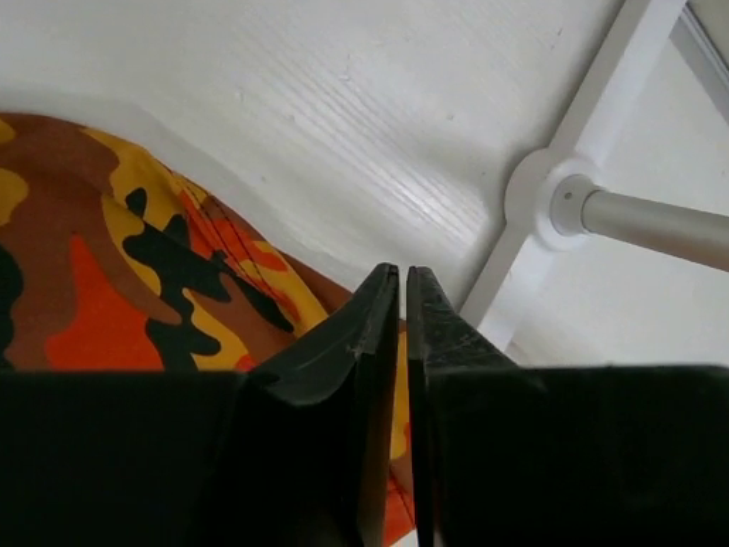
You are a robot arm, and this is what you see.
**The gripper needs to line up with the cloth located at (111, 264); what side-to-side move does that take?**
5.0 inches left

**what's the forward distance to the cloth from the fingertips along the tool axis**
1.9 inches

